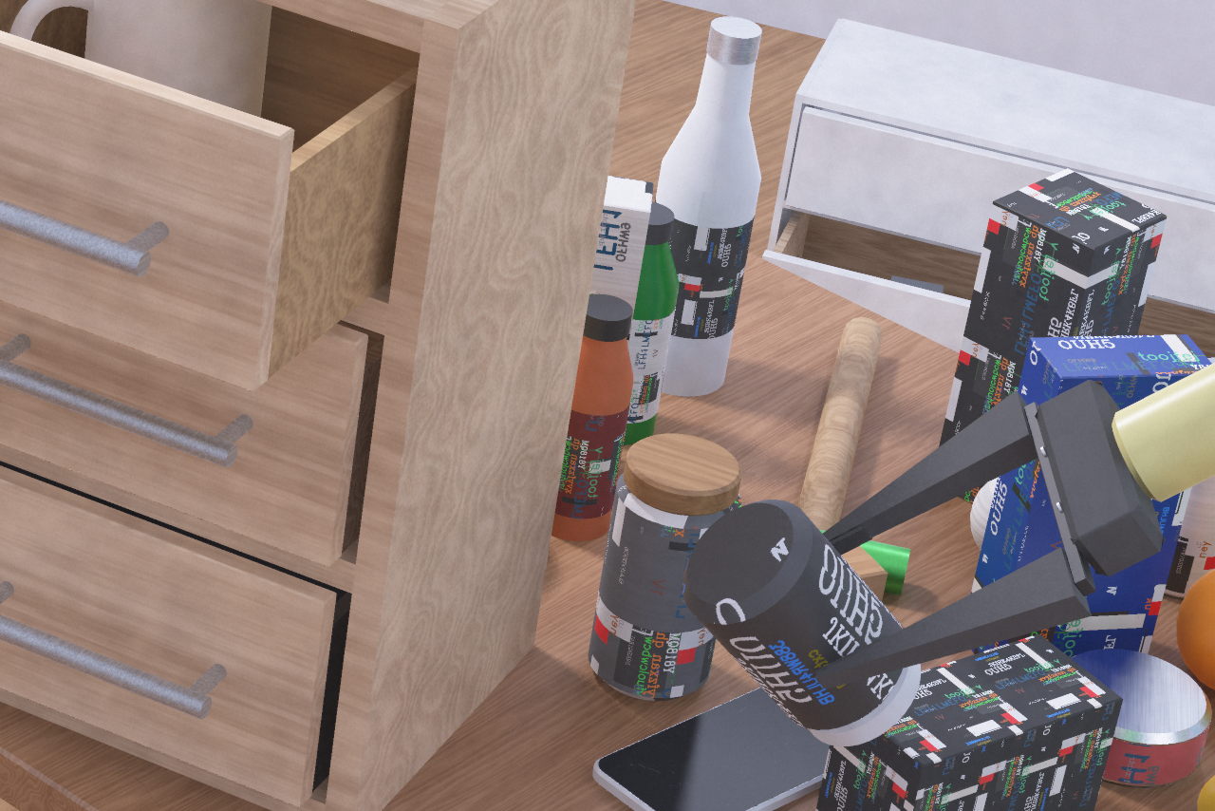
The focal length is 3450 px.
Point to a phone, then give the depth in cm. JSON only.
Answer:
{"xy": [719, 762], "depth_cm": 175.3}

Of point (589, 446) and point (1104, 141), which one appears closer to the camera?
point (589, 446)

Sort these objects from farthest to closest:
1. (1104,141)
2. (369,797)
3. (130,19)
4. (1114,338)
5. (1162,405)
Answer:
(1104,141) > (1114,338) > (369,797) > (130,19) > (1162,405)

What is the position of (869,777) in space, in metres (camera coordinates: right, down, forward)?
(0.128, 0.182, 1.691)

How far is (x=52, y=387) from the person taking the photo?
1.567 m

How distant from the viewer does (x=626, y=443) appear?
6.665 feet

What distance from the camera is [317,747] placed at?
1650mm

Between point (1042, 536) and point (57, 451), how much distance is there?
1.744 ft

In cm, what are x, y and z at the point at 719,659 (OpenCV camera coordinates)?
(6.0, 13.6, 184.9)

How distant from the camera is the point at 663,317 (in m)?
1.997

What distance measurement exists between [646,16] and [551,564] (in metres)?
2.620

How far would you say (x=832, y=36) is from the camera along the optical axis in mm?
3149

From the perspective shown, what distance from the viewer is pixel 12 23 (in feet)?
5.196

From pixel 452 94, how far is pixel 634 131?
105.86 inches

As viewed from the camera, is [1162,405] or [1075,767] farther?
[1075,767]

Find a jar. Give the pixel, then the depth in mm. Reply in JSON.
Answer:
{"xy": [651, 563], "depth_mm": 1759}

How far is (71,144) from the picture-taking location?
56.18 inches

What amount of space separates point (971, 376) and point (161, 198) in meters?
0.706

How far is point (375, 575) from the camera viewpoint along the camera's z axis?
5.223 ft
